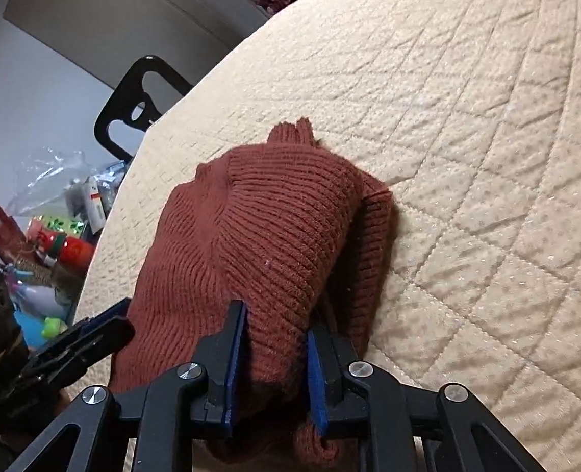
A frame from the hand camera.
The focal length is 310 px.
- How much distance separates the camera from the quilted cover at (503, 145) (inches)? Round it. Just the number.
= 4
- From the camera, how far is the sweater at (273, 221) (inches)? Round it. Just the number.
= 6
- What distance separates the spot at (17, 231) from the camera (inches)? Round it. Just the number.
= 28
